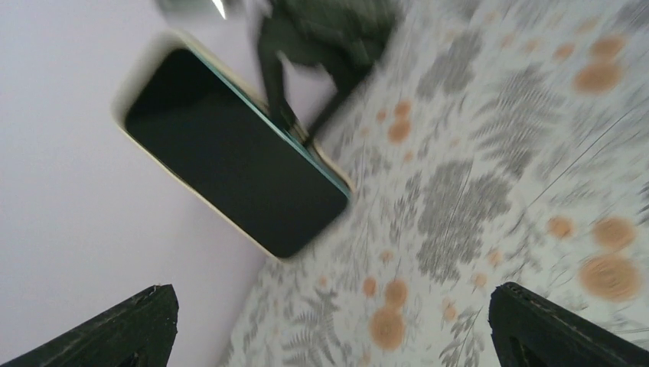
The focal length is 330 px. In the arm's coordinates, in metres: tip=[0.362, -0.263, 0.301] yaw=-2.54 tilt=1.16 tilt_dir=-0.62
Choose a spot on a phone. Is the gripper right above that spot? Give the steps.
Phone: pixel (190, 116)
Spot straight below the gripper: below the picture
Offset right in the picture ≈ -0.092 m
Offset up in the picture ≈ 0.119 m
Picture right, in the arm's axes = (cos(yaw), sin(yaw)) = (cos(-2.54), sin(-2.54)) = (-0.824, -0.566)
Picture up, in the arm's axes = (-sin(yaw), cos(yaw)) = (0.566, -0.824)
Move = offset right · picture right + offset up · picture up = -0.092 · (-0.824, -0.566) + 0.119 · (0.566, -0.824) = (0.143, -0.046) m
Goal = tip + move = (0.362, -0.263) + (0.143, -0.046) = (0.505, -0.309) m
Distance to move = √(0.143² + (-0.046)²) = 0.150 m
Lined up (within 0.02 m)? 0.150 ≥ 0.02, so no
